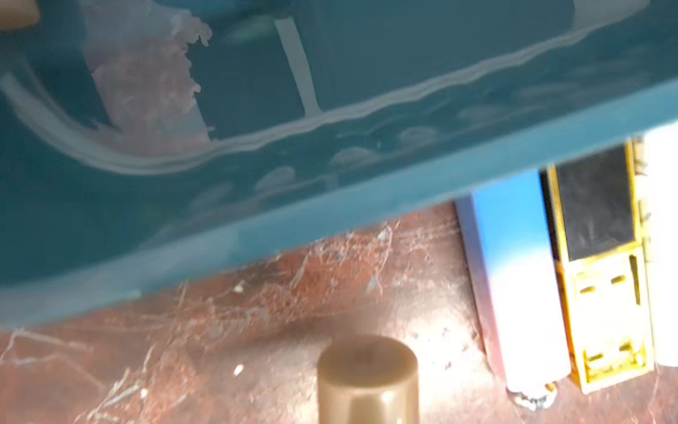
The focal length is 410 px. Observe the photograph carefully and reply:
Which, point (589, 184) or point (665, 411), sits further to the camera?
point (665, 411)

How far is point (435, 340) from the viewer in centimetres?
12.8

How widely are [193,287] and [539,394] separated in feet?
0.395

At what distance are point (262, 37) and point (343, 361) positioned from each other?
82 millimetres

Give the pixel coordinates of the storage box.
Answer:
(233, 197)

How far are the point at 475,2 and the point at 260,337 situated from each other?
0.360 feet

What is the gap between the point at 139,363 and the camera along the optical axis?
12.8 centimetres

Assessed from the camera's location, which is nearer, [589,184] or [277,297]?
[589,184]

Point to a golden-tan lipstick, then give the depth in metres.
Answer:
(368, 404), 0.068 metres

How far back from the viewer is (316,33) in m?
0.114

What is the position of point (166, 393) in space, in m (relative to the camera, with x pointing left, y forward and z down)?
(0.055, 0.129, 0.055)

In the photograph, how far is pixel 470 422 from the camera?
133mm

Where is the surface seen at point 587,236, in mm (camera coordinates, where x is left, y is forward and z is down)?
(-67, 103, 6)

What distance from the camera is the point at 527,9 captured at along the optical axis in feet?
0.375

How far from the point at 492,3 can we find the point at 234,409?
138 millimetres

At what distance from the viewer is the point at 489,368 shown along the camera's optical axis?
0.130 meters

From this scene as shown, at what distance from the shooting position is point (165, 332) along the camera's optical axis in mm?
127

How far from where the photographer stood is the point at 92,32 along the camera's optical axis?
0.112 m
